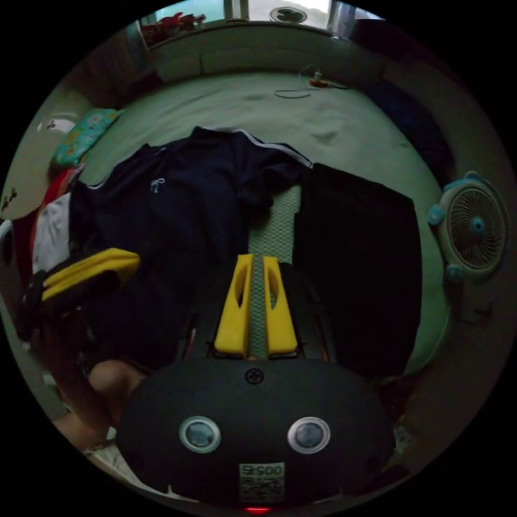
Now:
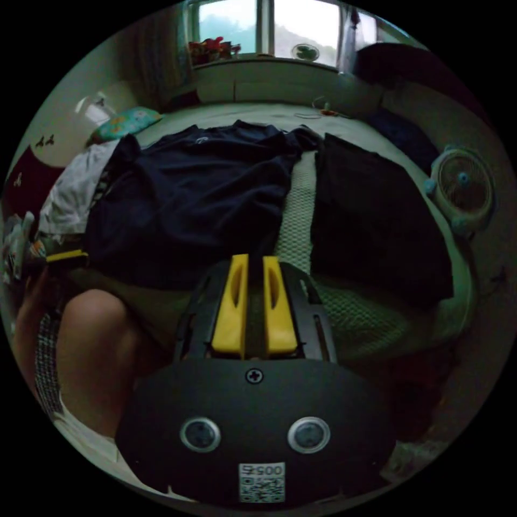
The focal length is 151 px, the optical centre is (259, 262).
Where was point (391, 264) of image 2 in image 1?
[347, 363]
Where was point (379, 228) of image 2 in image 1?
[345, 340]
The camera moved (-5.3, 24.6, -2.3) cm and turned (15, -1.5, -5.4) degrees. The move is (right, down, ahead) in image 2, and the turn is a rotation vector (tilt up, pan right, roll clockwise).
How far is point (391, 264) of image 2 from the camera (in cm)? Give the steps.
Match in image 1: (347, 363)
Lens distortion: too large to triangulate
Depth by eye ≈ 17.7 cm
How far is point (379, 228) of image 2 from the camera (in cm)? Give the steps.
Match in image 1: (345, 340)
Lens distortion: too large to triangulate
Depth by eye ≈ 18.7 cm
